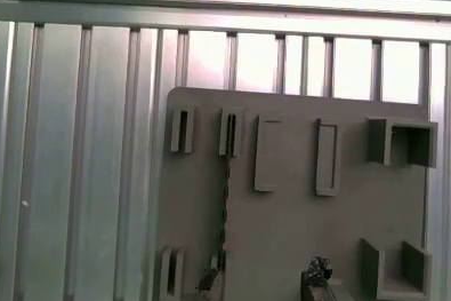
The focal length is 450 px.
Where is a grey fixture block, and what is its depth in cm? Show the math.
Pixel: (395, 275)
Edge pixels: (361, 269), (429, 272)
Span in pixels = sqrt((429 - 361)^2 + (272 - 269)^2) = 68 px
Real span: about 4.9 cm
Distance = focal length * real span / span in pixels = 450 * 4.9 / 68 = 32.4 cm
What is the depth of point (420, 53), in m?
0.372
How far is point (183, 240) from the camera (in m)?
0.351
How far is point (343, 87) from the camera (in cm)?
36.7
